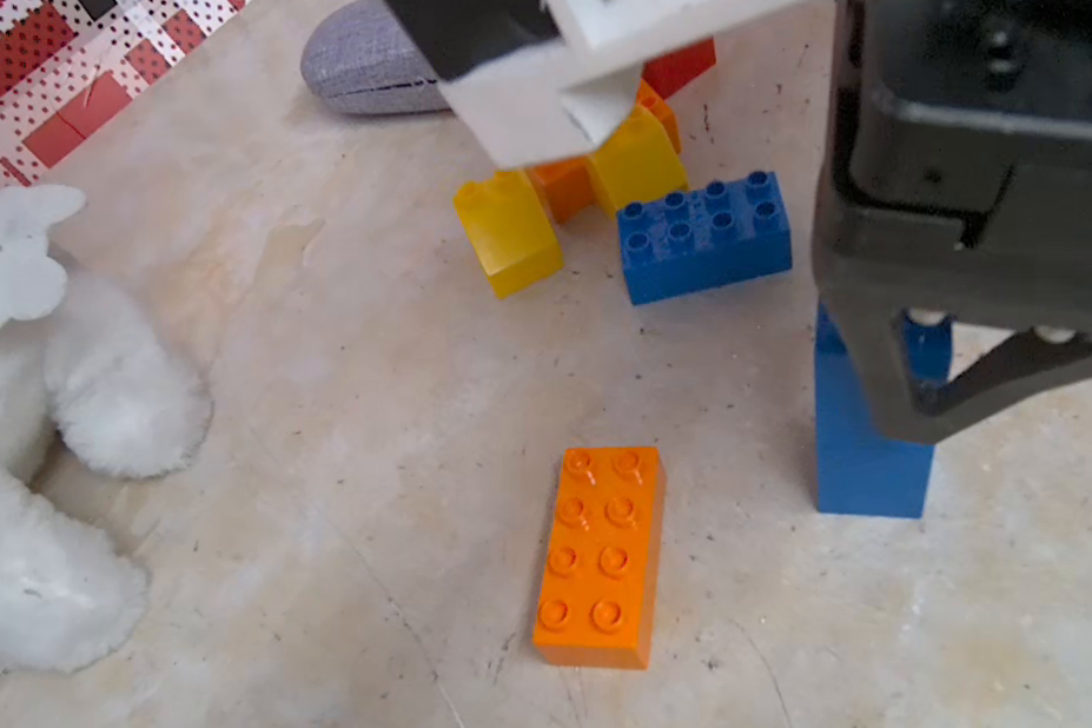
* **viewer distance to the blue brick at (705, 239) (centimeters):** 29.6
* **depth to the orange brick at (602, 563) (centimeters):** 23.9
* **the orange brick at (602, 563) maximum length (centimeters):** 6.5
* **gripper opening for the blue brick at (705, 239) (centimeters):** 3.7
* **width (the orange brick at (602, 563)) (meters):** 0.034
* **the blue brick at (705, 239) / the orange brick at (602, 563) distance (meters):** 0.126
